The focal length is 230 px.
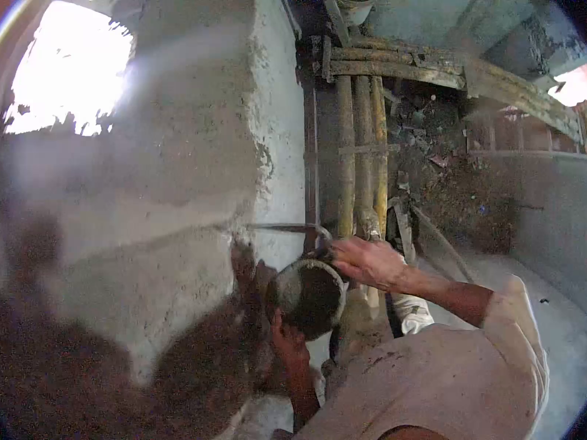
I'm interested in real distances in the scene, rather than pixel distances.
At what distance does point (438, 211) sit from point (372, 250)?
9.369ft

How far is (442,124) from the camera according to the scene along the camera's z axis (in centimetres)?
240.5

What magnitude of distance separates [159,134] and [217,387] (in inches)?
25.56

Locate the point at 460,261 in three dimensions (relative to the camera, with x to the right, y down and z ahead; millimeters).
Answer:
(1445, 352, 1528)

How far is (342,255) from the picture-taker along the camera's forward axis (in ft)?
1.304

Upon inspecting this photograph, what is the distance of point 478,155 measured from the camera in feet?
7.737

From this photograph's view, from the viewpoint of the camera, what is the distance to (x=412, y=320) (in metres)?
0.459

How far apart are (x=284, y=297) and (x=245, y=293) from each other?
0.426 ft

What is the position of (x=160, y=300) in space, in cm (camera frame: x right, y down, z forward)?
(-23.6, 14.3, 33.2)

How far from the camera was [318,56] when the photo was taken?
1.101 metres

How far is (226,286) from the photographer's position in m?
0.591

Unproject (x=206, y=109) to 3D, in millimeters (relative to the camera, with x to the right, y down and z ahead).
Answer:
(-188, -242, 426)

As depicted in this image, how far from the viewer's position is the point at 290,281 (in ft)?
2.254

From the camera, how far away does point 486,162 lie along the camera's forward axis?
7.625 feet

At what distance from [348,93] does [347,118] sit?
17.7 centimetres

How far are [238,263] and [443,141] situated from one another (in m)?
3.064

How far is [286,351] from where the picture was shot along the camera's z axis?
736 mm
